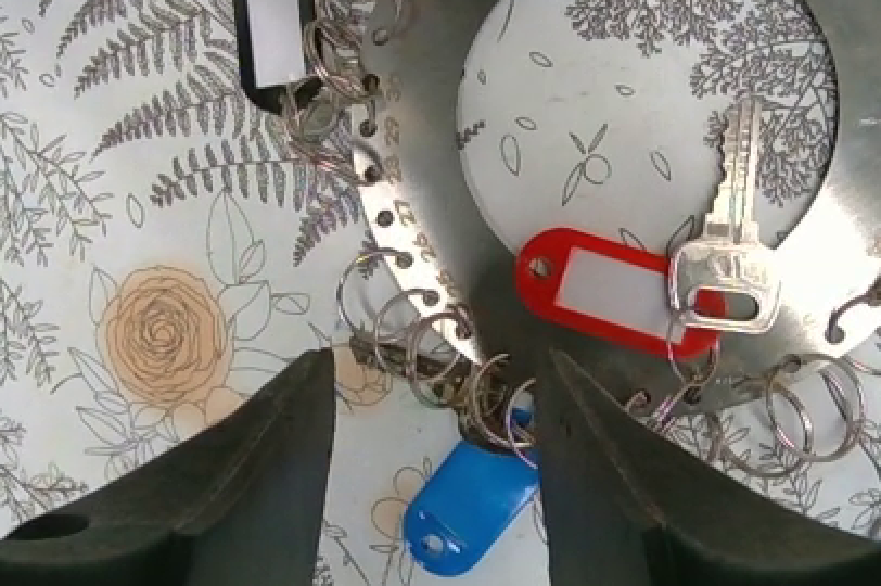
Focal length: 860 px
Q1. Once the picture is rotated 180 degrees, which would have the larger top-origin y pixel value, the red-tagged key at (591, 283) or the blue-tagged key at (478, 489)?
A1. the red-tagged key

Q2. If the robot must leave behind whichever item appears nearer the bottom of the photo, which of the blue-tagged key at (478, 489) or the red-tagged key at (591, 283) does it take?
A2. the red-tagged key

